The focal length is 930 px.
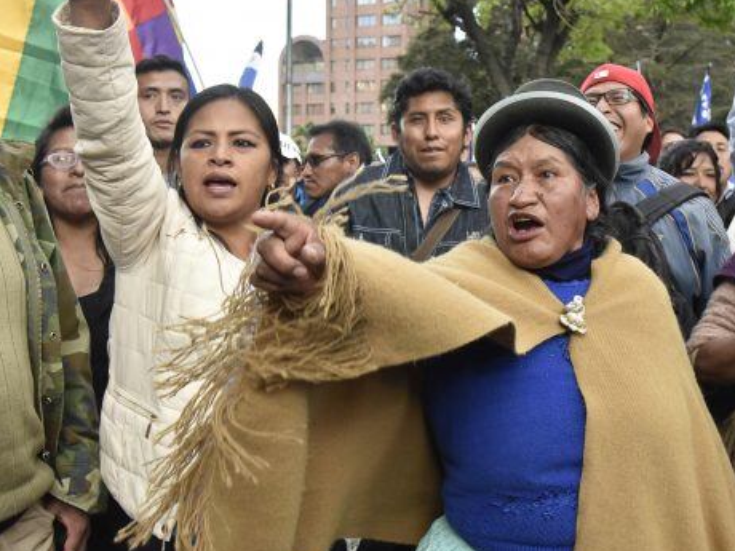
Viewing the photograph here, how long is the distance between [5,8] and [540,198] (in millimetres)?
3219

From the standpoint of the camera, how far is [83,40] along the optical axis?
2.48 m

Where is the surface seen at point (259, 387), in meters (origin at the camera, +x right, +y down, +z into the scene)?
(-0.20, 0.21, 1.74)

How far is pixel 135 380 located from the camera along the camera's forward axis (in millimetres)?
2734

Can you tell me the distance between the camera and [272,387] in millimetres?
1738

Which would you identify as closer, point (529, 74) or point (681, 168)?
point (681, 168)

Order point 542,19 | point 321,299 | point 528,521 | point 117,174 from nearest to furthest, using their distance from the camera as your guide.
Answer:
point 321,299 → point 528,521 → point 117,174 → point 542,19

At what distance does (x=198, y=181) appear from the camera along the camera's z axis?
2885 mm

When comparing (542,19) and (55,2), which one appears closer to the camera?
(55,2)

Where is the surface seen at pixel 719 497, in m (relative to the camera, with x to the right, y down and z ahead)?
(0.78, 0.49, 1.99)

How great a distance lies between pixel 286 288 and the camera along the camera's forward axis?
162 cm

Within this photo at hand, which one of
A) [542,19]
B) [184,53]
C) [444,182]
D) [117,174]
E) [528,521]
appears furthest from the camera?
[542,19]

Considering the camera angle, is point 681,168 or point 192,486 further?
point 681,168

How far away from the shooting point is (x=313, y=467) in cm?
198

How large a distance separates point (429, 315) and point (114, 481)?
4.64 feet

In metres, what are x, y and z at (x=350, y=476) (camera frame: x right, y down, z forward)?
(-0.04, 0.44, 2.03)

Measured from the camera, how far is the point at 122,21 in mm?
2549

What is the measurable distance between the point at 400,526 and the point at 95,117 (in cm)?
134

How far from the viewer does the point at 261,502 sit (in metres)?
1.82

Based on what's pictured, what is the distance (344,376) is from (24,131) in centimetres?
343

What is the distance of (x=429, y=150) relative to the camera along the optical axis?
4.11 meters

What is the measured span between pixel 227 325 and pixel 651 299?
101cm

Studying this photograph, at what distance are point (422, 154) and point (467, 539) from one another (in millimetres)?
2353
